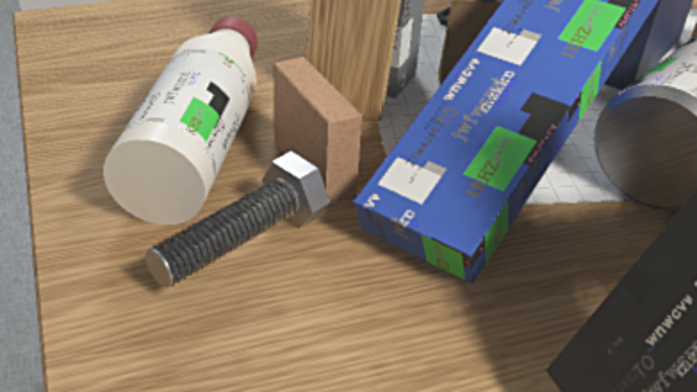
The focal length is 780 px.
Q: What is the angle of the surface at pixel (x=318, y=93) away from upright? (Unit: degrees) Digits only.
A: 89
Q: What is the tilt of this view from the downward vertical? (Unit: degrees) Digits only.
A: 52
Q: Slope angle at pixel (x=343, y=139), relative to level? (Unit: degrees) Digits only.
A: 90
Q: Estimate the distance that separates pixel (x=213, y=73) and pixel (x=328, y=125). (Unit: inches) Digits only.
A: 3.0
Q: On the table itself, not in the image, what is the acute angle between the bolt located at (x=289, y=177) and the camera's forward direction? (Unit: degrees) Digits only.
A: 42
